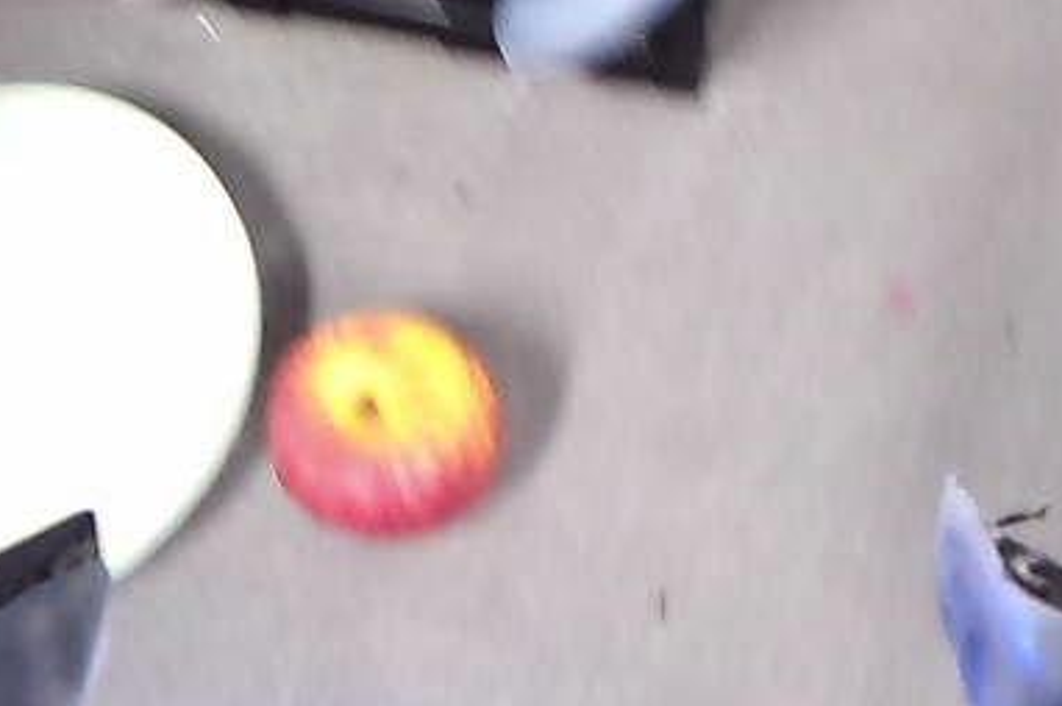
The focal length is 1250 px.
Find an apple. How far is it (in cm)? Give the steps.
Location: (387, 423)
Opposite edges: (268, 423), (504, 423)
Apparent span = 504 - 268 = 236 px
Actual span ≈ 7.3 cm
Distance = focal length × actual span / apparent span = 1250 × 7.3 / 236 = 38.7 cm
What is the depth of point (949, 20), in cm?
45.4
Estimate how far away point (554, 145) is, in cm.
46.1
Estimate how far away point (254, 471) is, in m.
0.436
